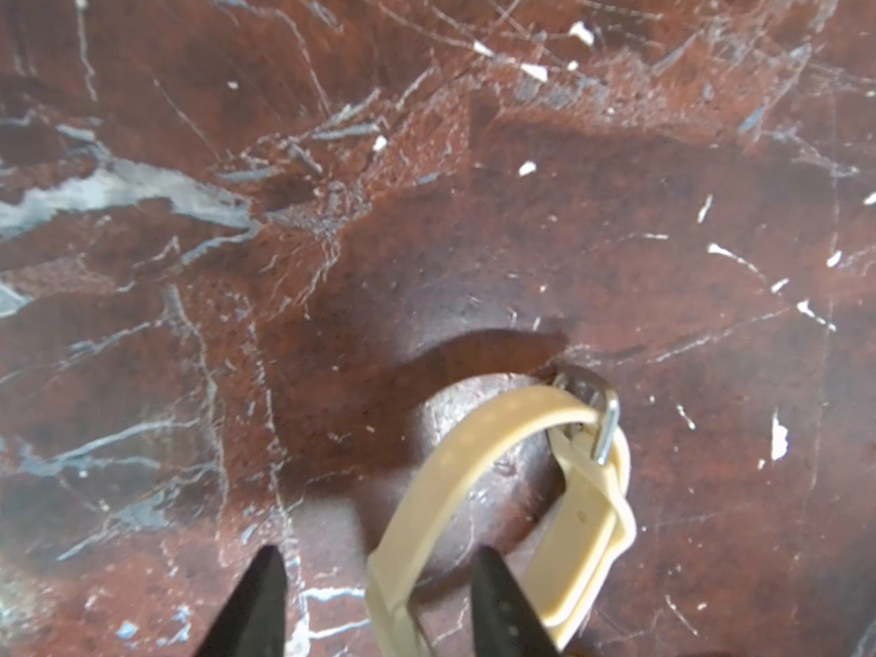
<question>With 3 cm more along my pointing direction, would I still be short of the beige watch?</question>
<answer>no</answer>
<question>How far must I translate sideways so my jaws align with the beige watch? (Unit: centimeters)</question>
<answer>right: 4.6 cm</answer>
